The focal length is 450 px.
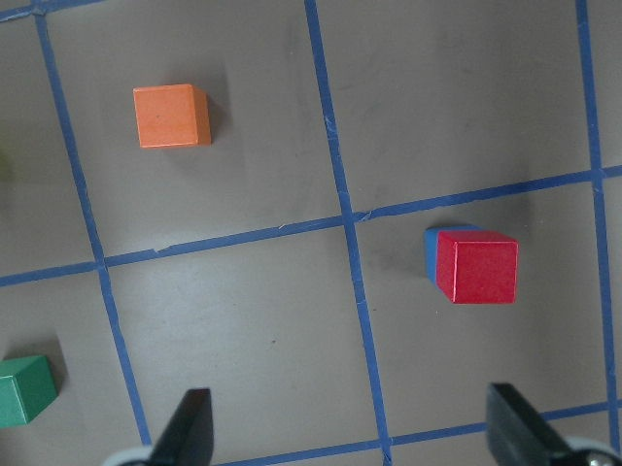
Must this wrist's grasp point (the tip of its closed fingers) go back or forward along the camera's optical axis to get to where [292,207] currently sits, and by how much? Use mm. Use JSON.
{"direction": "forward", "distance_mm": 272}

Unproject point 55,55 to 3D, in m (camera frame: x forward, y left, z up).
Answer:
(0.411, 0.235, 0.162)

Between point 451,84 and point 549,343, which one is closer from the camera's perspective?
point 451,84

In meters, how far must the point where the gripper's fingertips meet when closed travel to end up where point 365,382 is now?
0.32

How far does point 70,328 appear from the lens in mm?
455

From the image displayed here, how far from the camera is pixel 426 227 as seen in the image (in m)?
0.43

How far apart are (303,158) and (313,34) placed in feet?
0.36

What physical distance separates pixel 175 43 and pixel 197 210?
0.501 ft

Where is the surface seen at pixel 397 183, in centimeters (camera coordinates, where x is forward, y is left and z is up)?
(42.8, -8.0, 4.7)

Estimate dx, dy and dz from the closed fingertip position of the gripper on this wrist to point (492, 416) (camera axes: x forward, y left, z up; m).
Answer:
(-0.019, -0.044, 0.000)

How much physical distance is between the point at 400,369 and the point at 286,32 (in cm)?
34.2

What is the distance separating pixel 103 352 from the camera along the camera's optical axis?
45.9cm

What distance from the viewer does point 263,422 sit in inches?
18.51

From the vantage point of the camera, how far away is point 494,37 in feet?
1.33

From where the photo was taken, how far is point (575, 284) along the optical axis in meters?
0.44

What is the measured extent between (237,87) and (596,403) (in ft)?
1.57

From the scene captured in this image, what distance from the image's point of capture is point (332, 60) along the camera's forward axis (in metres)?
0.41

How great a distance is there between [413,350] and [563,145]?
243 millimetres

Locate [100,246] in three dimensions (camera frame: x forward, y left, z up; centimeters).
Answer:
(44.1, 20.7, -1.3)

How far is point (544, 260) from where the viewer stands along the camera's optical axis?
1.439 ft

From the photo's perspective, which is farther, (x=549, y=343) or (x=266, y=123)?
(x=549, y=343)

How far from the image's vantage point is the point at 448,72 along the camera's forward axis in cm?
41.0

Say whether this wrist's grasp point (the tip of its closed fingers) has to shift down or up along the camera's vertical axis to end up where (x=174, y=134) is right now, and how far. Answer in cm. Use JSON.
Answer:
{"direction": "up", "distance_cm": 13.9}

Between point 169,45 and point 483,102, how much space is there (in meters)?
0.29
